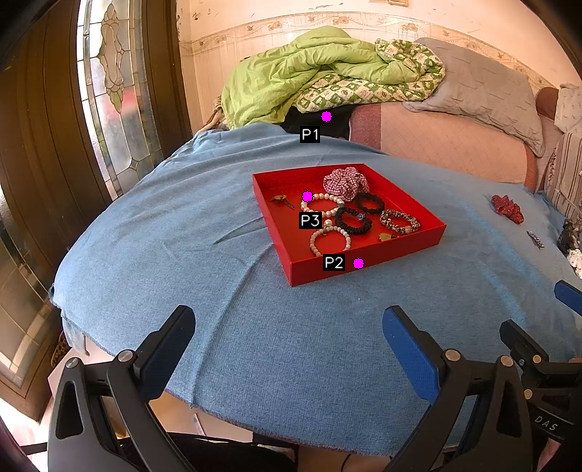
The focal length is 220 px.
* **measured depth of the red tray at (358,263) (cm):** 24.4
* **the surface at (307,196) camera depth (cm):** 38.4
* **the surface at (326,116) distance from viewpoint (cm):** 67.4
